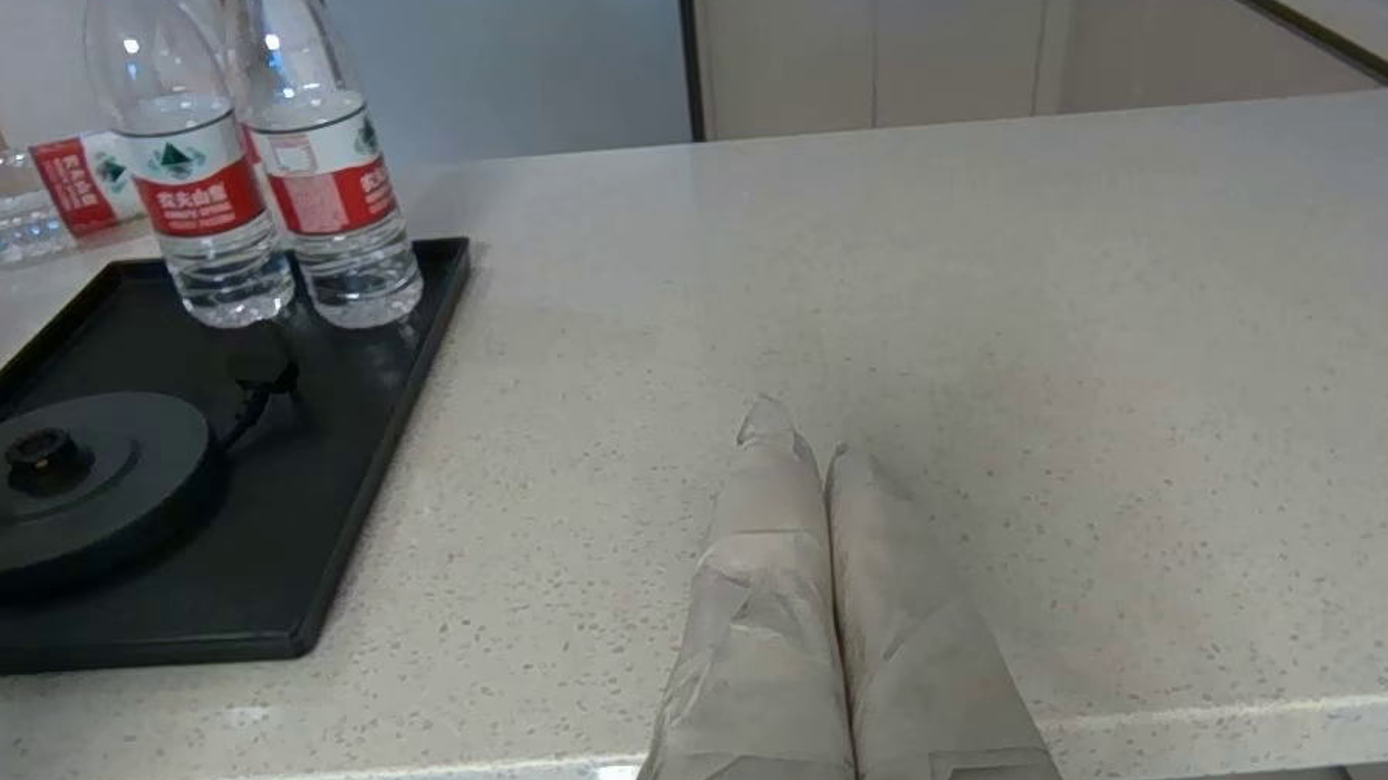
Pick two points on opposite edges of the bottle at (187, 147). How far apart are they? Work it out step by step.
Real size ≈ 6.0 cm
Edge pixels: (130, 168), (238, 130)
Size in pixels = √((238 - 130)² + (168 - 130)²) = 114 px
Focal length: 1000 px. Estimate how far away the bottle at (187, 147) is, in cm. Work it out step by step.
Depth = focal length × real size / size in pixels = 1000 × 6.0 / 114 = 52.6 cm
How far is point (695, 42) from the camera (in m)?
1.758
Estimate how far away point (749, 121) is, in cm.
193.3
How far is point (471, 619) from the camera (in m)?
0.407
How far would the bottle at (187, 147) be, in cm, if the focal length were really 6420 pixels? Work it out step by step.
Depth = focal length × real size / size in pixels = 6420 × 6.0 / 114 = 337.9 cm
